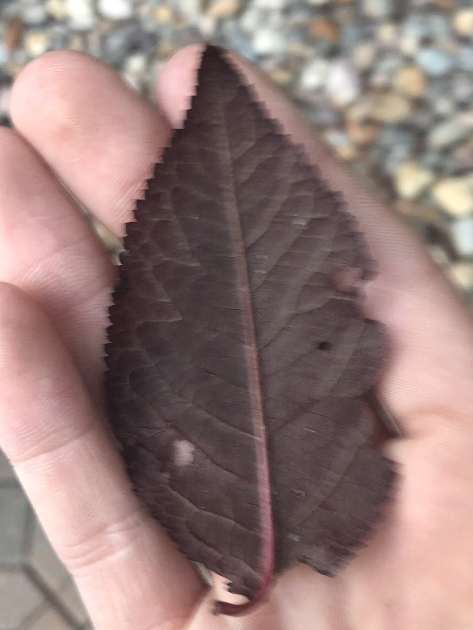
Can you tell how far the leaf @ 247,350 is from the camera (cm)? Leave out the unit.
18.0
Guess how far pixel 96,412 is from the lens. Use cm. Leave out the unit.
19.1
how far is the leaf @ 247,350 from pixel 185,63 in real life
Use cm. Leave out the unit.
6.3
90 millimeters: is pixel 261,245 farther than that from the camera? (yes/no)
Yes
